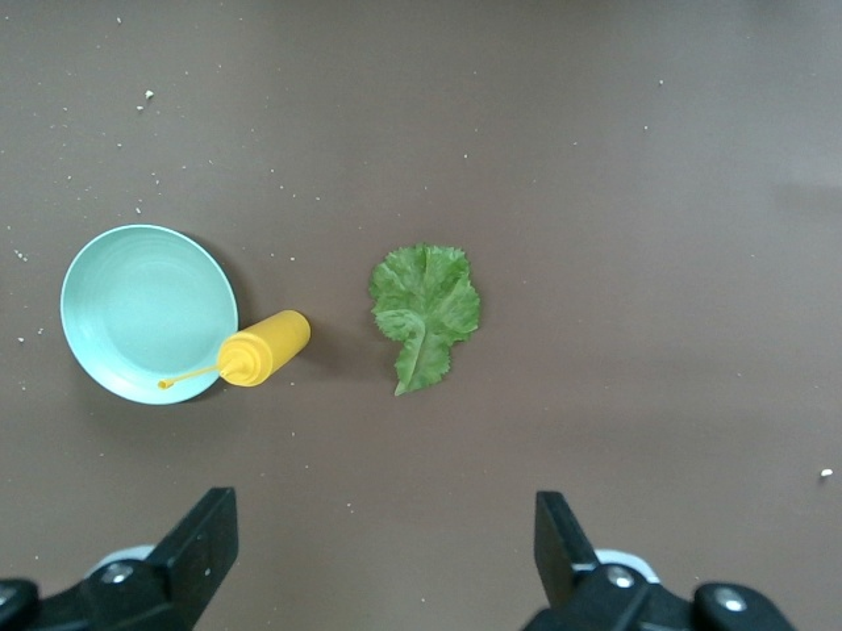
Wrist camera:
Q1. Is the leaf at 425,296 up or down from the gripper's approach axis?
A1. Go up.

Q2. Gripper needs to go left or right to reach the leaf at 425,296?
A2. Right, no doubt.

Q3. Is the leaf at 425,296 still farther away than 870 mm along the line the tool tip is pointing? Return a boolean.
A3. False

